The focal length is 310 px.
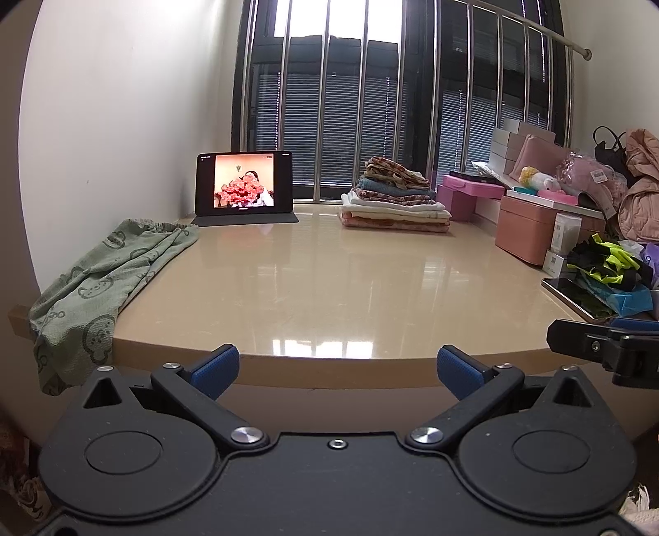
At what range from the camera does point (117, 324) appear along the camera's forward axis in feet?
1.006

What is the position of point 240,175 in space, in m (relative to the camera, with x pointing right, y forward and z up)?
(-0.286, 0.844, 0.284)

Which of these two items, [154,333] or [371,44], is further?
[371,44]

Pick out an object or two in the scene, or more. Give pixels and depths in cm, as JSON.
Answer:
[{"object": "beige table", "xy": [330, 289], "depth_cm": 44.3}, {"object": "tablet", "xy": [244, 186], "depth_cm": 84.9}]

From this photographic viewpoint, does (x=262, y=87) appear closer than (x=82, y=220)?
No

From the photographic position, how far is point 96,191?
0.426 meters

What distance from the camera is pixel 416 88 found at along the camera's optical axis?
3.098 ft

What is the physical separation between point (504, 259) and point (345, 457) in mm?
668

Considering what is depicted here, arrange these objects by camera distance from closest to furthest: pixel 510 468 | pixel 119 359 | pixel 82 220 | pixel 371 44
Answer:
pixel 510 468 → pixel 119 359 → pixel 82 220 → pixel 371 44

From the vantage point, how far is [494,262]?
0.592 metres

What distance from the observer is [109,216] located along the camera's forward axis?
47.5 cm

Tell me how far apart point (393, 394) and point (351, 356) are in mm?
65

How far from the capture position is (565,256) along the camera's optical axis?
1.636 feet

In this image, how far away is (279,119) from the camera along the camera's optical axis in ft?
3.062

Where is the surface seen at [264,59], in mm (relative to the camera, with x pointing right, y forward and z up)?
(-260, 881, 750)

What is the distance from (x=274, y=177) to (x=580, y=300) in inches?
32.53

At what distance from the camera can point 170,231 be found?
23.29 inches

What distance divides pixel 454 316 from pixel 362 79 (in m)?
0.862
